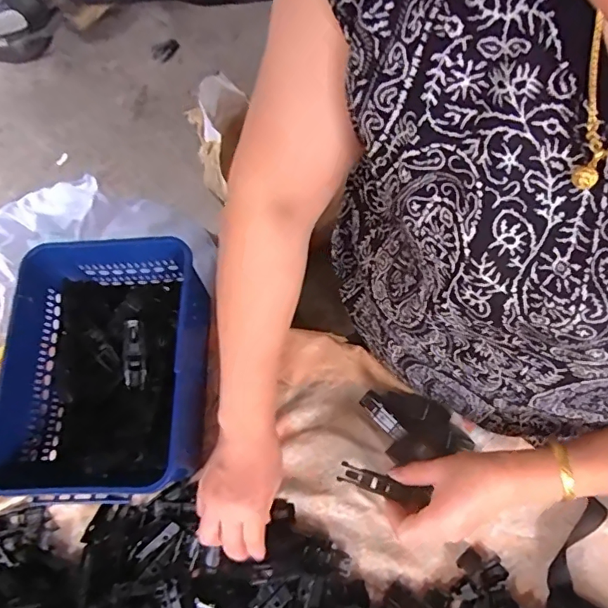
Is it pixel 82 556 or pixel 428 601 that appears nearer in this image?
pixel 428 601

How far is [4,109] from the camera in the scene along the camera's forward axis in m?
1.660

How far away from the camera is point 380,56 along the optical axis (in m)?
0.241

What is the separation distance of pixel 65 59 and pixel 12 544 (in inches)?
60.77

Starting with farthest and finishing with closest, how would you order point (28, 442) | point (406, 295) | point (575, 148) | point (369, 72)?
1. point (28, 442)
2. point (406, 295)
3. point (369, 72)
4. point (575, 148)

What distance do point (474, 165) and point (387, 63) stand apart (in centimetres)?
6.2

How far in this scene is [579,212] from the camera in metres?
0.227

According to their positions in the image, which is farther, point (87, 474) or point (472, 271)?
point (87, 474)

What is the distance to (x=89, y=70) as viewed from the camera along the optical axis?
1.664 metres

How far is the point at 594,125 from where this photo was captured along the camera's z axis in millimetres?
202

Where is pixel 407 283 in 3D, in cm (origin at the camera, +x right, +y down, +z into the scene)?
(7.9, -1.5, 36.3)

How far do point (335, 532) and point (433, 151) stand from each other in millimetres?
388

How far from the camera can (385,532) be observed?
0.469 metres

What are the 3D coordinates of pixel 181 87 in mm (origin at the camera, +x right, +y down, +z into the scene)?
(-367, -664, 1665)

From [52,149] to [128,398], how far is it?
1425 mm

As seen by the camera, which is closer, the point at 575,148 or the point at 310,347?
the point at 575,148

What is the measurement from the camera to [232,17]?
5.404 ft

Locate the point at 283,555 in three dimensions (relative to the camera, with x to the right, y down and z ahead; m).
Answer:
(-0.019, 0.249, 0.467)

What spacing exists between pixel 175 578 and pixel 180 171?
129.4 cm

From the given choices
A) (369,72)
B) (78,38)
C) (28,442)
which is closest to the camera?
(369,72)

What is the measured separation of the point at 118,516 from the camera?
1.679ft

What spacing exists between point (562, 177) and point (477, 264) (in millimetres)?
57

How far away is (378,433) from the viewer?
50.9 cm
